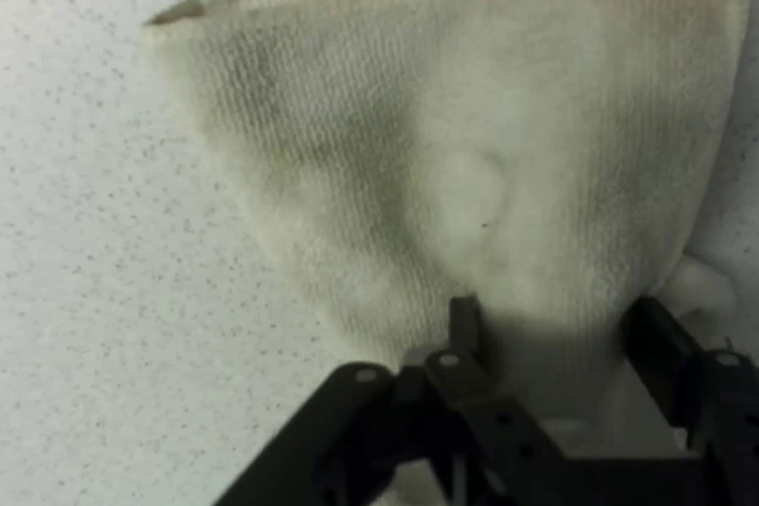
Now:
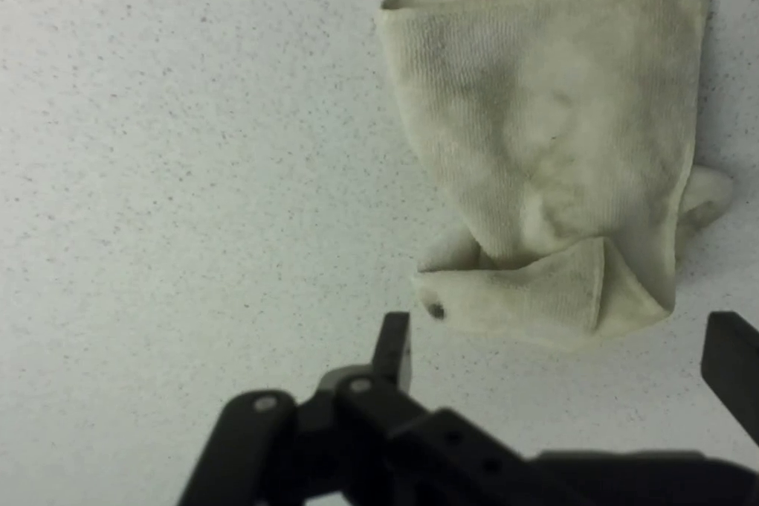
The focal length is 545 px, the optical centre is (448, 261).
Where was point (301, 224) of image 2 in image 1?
[104, 366]
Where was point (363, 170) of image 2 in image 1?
[187, 282]
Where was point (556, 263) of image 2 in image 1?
hidden
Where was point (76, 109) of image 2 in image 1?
out of view
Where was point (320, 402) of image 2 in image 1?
on the gripper
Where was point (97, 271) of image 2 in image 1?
out of view
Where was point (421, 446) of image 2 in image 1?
on the gripper
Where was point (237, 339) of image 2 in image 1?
out of view
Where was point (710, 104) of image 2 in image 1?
[748, 163]
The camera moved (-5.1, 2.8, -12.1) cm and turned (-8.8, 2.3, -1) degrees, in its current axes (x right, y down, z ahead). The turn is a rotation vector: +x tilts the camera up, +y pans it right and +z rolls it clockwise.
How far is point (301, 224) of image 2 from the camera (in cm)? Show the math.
Same point in image 1: (104, 366)
Lens distortion: small
Corrected for the turn = (104, 366) rotated by (8.8, -2.3, 1) degrees = (78, 276)
Shift in x = 78 − 301 = -223 px
Pixels from centre = 78 − 448 = -370 px
Depth = (focal length × move right − pixels from centre × move ahead) ÷ shift = (545 × (-5.1) − (-370) × (-12.1)) ÷ (-223) = (-2779.5 − 4477) ÷ (-223) = -7256.5 ÷ (-223) = 32.5 cm
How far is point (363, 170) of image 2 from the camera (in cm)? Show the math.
Same point in image 1: (187, 282)
Lens distortion: small
Corrected for the turn = (187, 282) rotated by (8.8, -2.3, 1) degrees = (158, 193)
Shift in x = 158 − 363 = -205 px
Pixels from centre = 158 − 448 = -290 px
Depth = (focal length × move right − pixels from centre × move ahead) ÷ shift = (545 × (-5.1) − (-290) × (-12.1)) ÷ (-205) = (-2779.5 − 3509) ÷ (-205) = -6288.5 ÷ (-205) = 30.7 cm
